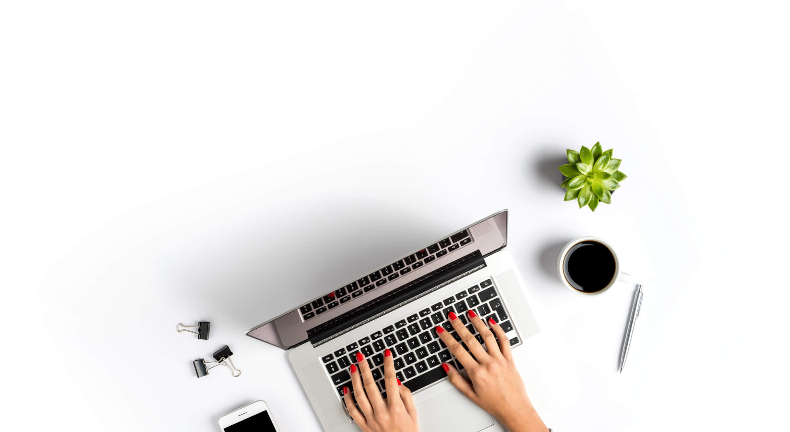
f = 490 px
> Give the depth of the laptop keyboard seen at x=419, y=340 relative to the camera. Give it in centimeters. A rough figure will do.
66 centimetres
> Distance of the laptop screen seen at x=387, y=286 from the lens? Give it in centimeters. A rough figure will do.
66 centimetres
> What distance separates the green succulent plant from the camera? Give it in centimeters. A rough figure will do.
69 centimetres
> What depth would a depth sensor at the camera report for the black binder clip seen at x=219, y=361? Give it in centimeters. A rough figure will do.
75 centimetres
> Compute the depth of the white coffee mug in camera coordinates. Give it in centimeters. A rough figure will do.
69 centimetres
> How far into the scene is the silver ballpoint pen, counting from the camera? Give it in centimeters. A rough figure will do.
75 centimetres
> I'd like the distance from the camera to the surface at x=4, y=76. Give it in centimeters. A rough figure will do.
78 centimetres
